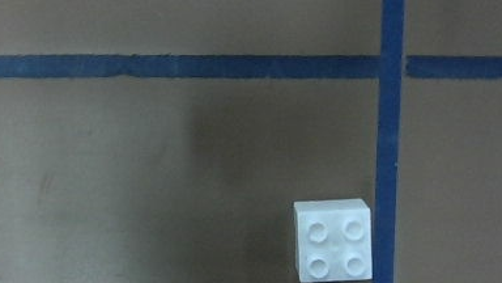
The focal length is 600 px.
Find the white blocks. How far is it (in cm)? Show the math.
Location: (332, 241)
Opposite edges: (332, 201), (335, 282)
Span in pixels = √((335 − 332)² + (282 − 201)²) = 81 px
Physical span ≈ 3.3 cm
Distance from the camera = focal length × physical span / span in pixels = 600 × 3.3 / 81 = 24.4 cm
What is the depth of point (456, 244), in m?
0.261
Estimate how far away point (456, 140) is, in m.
0.255
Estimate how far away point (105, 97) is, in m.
0.250
